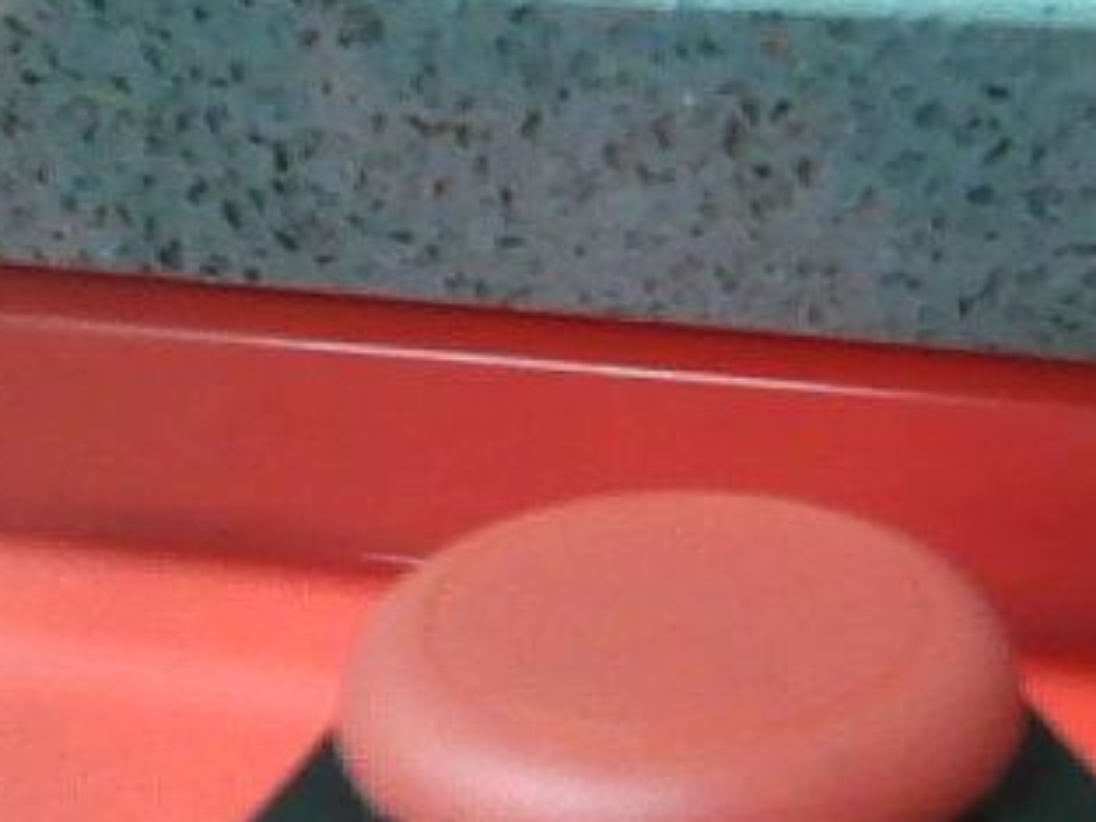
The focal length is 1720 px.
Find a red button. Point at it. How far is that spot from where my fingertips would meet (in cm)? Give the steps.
Where the fingertips would meet: at (709, 761), depth ≈ 11.7 cm
Red button: at (656, 704), depth ≈ 8.5 cm
Ahead = object depth - fingertip depth = 8.5 - 11.7 = -3.2 cm
Right of the fingertips ≈ -0.3 cm
Down from the fingertips ≈ -1.1 cm
Total distance = sqrt(ahead^2 + right^2 + down^2) = sqrt((-3.2)^2 + (-0.3)^2 + (-1.1)^2) = 3.4 cm
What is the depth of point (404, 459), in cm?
21.2
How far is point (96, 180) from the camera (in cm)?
18.3
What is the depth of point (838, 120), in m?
0.159
